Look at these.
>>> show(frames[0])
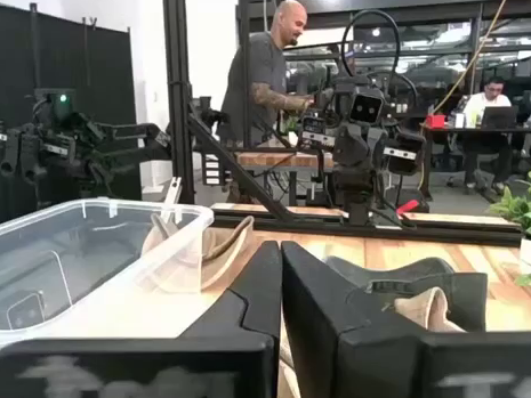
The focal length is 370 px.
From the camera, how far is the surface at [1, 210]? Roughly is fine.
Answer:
Estimated at 249 cm.
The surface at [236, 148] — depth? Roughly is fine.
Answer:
The camera is 197 cm from the surface at [236, 148].
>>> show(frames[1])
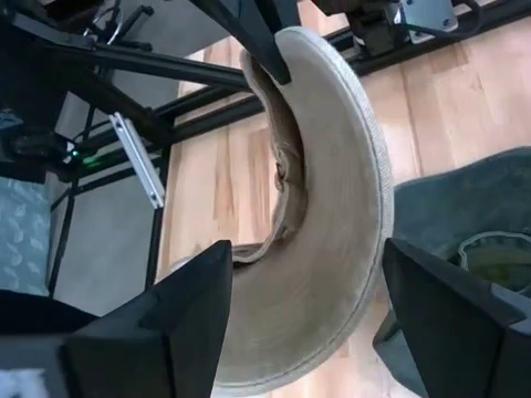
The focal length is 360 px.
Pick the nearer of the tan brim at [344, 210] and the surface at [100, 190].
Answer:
The tan brim at [344, 210], by the look of it.
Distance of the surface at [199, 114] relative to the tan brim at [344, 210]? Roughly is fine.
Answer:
I'd say 49 cm.
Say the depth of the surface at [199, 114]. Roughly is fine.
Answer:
Maybe 59 cm.
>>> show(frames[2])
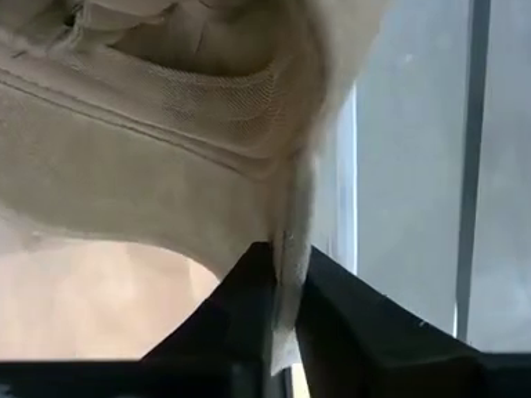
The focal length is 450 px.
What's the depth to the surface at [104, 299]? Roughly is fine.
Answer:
Around 32 cm.
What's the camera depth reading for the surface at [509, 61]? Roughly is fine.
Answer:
Looks like 138 cm.
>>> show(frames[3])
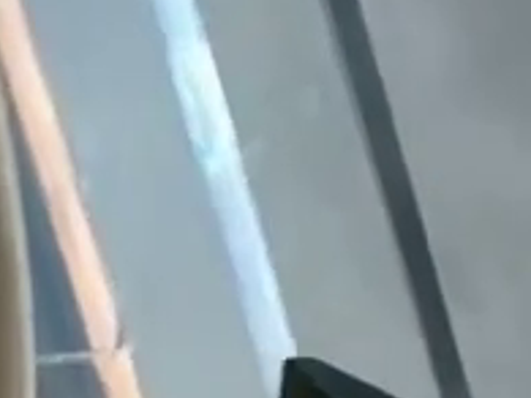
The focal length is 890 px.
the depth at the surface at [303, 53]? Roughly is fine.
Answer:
The depth is 146 cm.
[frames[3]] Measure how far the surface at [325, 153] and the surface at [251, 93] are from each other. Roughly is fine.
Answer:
Best guess: 16 cm.
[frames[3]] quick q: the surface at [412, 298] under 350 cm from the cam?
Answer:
yep
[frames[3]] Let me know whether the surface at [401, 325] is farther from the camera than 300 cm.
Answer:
nope
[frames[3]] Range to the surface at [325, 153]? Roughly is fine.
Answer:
Somewhere near 145 cm.
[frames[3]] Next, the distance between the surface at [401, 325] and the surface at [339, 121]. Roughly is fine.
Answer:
Roughly 33 cm.
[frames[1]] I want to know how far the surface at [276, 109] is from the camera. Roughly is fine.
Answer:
I'd say 18 cm.
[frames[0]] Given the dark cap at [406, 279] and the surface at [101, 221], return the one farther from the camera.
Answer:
The dark cap at [406, 279] lies farther out.
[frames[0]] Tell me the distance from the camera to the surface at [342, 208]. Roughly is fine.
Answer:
77 cm.
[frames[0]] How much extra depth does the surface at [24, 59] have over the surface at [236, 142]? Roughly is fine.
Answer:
The surface at [24, 59] is farther by 41 cm.
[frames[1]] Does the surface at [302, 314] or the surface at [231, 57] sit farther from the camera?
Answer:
Probably the surface at [231, 57].
